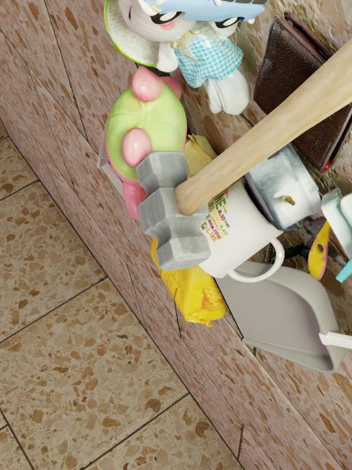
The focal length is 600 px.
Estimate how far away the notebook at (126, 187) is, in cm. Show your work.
Opposite edges: (141, 128), (130, 216)
Physical size ≈ 14.6 cm
Size in the image = √((141 - 130)² + (216 - 128)²) = 89 px
Distance from the camera = focal length · physical size / size in the image = 600 · 14.6 / 89 = 98.4 cm
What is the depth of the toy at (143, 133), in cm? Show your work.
Opposite edges: (144, 66), (134, 218)
Physical size ≈ 19.0 cm
Size in the image = √((144 - 134)² + (218 - 66)²) = 152 px
Distance from the camera = focal length · physical size / size in the image = 600 · 19.0 / 152 = 75.0 cm
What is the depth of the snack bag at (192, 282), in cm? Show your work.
Opposite edges: (190, 134), (204, 325)
Physical size ≈ 26.2 cm
Size in the image = √((204 - 190)² + (325 - 134)²) = 192 px
Distance from the camera = focal length · physical size / size in the image = 600 · 26.2 / 192 = 81.9 cm
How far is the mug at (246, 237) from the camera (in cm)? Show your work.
Opposite edges: (241, 180), (241, 281)
Physical size ≈ 11.2 cm
Size in the image = 281 - 180 = 101 px
Distance from the camera = focal length · physical size / size in the image = 600 · 11.2 / 101 = 66.5 cm
